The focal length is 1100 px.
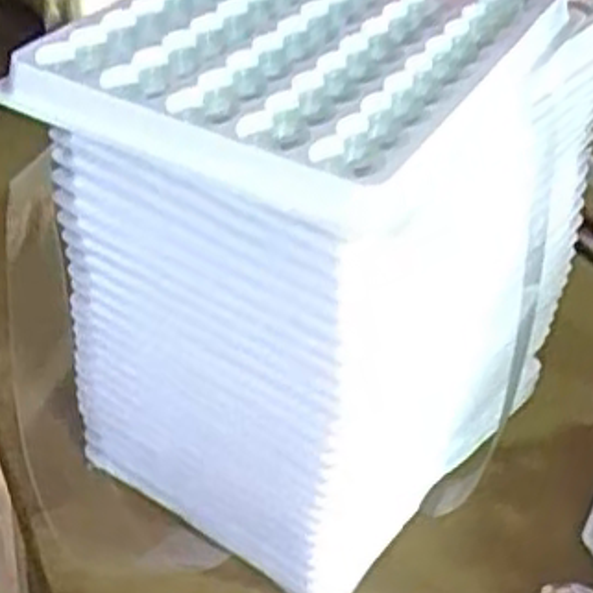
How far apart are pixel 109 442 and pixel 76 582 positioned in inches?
1.86

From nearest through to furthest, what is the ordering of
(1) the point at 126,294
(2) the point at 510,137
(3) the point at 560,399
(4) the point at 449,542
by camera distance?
1. (2) the point at 510,137
2. (1) the point at 126,294
3. (4) the point at 449,542
4. (3) the point at 560,399

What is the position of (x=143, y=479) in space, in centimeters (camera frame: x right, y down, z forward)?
(-4.6, 5.5, 33.0)

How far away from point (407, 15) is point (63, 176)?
9.6 cm

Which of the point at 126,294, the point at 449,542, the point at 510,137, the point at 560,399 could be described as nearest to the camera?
the point at 510,137

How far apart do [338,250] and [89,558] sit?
5.09 inches

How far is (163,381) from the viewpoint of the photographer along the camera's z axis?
0.31 m

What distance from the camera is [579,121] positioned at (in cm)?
30.1

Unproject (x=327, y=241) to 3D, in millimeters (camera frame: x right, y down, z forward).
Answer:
(7, -12, 238)

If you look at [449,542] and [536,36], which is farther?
[449,542]

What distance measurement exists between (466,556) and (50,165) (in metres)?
0.16

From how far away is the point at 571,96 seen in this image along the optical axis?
29.4 centimetres

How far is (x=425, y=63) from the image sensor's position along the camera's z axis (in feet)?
0.86

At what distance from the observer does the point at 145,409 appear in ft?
1.04

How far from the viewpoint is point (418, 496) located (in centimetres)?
33.7

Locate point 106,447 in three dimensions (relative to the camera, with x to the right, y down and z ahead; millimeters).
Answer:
(-59, 47, 336)

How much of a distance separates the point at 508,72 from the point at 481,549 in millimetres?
144

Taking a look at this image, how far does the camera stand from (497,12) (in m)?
0.29

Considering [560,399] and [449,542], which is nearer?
[449,542]

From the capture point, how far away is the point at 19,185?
294 mm

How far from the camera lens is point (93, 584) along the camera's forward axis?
30.1 cm

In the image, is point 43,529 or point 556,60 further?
point 43,529

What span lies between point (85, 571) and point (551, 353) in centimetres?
19.2
